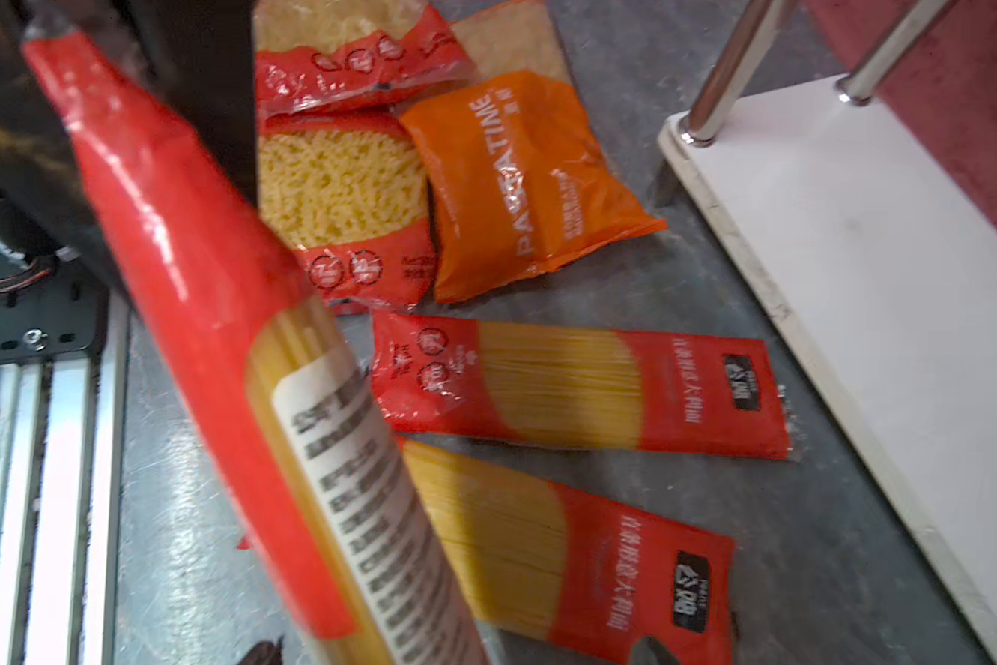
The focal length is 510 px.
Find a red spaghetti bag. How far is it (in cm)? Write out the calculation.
Position in the image: (547, 386)
Edges: (576, 449), (584, 329)
Size in pixels = √((584 − 576)² + (449 − 329)²) = 120 px
Actual size ≈ 8.0 cm
Depth = focal length × actual size ÷ size in pixels = 510 × 8.0 ÷ 120 = 34.0 cm
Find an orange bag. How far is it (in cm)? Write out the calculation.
Position in the image: (532, 202)
Edges: (490, 79), (553, 269)
Size in pixels = √((553 − 490)² + (269 − 79)²) = 200 px
Actual size ≈ 14.6 cm
Depth = focal length × actual size ÷ size in pixels = 510 × 14.6 ÷ 200 = 37.2 cm
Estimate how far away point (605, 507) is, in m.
0.315
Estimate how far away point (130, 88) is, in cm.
7.9
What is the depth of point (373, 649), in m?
0.098
